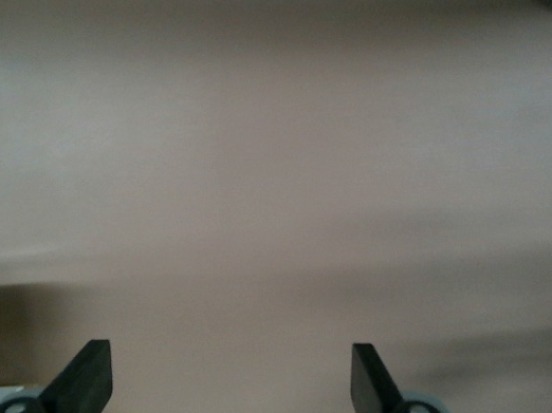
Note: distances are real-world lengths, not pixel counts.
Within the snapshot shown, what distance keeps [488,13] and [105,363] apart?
1.833ft

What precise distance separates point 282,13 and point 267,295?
34.5 centimetres

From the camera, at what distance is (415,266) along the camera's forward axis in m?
0.524

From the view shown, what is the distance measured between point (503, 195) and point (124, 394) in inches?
21.45

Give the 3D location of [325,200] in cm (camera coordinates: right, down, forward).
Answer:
(6.0, -0.8, 50.9)

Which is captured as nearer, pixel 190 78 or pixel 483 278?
pixel 190 78

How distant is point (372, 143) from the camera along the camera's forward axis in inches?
19.91

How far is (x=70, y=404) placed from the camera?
0.116 meters

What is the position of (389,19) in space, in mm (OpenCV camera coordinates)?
(137, -226, 493)

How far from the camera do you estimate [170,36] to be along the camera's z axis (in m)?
0.479

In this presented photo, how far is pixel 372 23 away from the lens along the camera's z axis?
1.614ft

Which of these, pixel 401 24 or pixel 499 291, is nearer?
pixel 401 24

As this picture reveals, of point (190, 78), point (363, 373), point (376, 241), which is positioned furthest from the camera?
point (376, 241)

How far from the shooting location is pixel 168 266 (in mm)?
505

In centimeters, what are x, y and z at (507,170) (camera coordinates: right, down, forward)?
(28.9, -4.5, 51.9)

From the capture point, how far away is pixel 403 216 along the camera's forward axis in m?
0.517

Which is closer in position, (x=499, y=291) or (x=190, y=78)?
(x=190, y=78)

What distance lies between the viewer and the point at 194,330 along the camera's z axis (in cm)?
51.5

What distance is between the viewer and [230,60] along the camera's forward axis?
1.594ft

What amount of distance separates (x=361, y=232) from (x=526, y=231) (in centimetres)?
21.3

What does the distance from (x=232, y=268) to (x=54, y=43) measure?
1.130 ft

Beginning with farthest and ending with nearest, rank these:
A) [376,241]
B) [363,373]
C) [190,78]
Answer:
[376,241] → [190,78] → [363,373]

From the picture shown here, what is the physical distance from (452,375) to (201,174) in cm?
41.5
